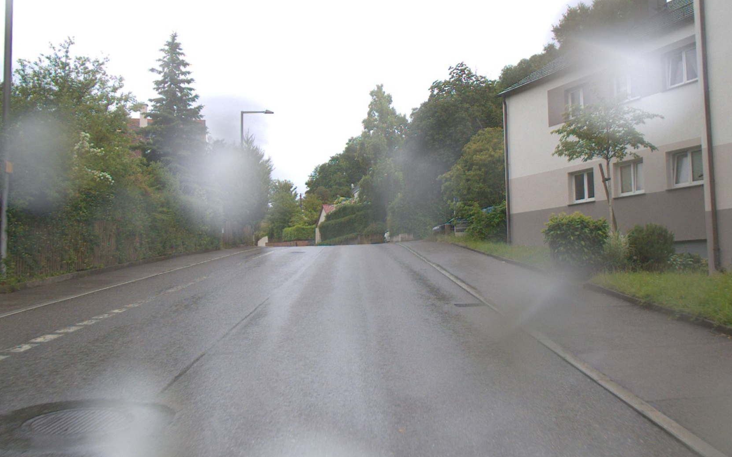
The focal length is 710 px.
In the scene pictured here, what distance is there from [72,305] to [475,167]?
2391 cm

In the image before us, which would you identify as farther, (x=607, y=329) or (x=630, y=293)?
(x=630, y=293)

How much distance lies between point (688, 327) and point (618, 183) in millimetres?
14359

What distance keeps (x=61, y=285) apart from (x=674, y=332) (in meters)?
12.7

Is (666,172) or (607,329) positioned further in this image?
(666,172)

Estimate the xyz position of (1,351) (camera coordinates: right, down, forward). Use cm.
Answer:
(-417, 135, 833)

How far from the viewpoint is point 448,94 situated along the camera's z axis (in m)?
41.4

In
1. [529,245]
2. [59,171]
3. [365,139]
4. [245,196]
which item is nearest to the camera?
[59,171]

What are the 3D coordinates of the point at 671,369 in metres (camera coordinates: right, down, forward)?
(2.86, 1.26, 6.63)

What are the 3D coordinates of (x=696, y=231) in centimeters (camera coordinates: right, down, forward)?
(917, 9, 1955)

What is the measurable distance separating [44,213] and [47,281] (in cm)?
141

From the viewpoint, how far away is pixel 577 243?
15439 mm

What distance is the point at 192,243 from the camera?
95.3ft

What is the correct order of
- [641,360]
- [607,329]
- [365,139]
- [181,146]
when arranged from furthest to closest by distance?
1. [365,139]
2. [181,146]
3. [607,329]
4. [641,360]

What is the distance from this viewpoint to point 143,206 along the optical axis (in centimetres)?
2252

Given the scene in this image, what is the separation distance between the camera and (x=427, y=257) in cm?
2446

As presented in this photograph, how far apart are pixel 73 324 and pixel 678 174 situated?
55.2ft

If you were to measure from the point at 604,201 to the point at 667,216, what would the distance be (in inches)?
104

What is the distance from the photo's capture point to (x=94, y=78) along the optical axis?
984 inches

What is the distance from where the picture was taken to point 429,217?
2283 inches

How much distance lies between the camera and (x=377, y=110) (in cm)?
7602

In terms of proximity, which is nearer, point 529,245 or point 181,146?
point 529,245

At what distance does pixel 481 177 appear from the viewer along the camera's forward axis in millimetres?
35931
